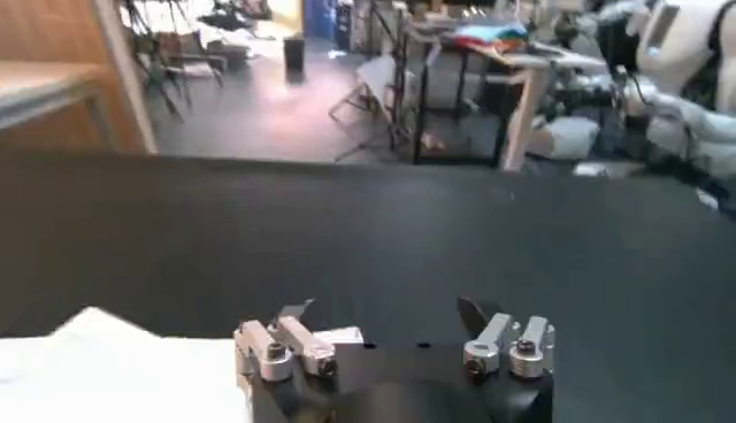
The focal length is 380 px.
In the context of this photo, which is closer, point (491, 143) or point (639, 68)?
point (639, 68)

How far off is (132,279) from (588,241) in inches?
16.89

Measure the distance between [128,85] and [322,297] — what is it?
0.970 meters

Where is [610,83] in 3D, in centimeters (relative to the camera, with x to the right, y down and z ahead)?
(85.2, -47.3, 131.9)

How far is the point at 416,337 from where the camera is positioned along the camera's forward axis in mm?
273

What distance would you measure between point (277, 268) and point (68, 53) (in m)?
1.310

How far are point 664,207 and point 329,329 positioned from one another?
17.02 inches

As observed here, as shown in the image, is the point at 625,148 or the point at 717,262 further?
the point at 625,148

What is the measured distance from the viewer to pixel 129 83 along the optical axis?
98.6 centimetres

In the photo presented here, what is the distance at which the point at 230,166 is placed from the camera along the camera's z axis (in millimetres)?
497

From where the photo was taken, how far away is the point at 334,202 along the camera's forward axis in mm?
426

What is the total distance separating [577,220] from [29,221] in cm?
58.1

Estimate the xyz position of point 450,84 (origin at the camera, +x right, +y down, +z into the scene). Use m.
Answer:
(0.832, -1.380, 3.914)

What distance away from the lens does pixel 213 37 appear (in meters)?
4.924

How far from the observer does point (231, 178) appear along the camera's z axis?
1.535 ft

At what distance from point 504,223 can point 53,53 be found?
1.449 m

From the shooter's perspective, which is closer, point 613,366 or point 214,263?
point 613,366

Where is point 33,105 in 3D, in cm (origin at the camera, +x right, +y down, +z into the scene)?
(-74.9, -24.7, 82.3)

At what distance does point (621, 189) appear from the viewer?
1.587 feet

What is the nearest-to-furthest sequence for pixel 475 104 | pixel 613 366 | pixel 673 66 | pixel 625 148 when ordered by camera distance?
pixel 613 366, pixel 673 66, pixel 625 148, pixel 475 104

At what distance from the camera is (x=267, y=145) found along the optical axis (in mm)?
2816

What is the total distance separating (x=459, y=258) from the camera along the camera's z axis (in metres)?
0.351

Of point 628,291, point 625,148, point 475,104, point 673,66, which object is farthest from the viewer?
point 475,104
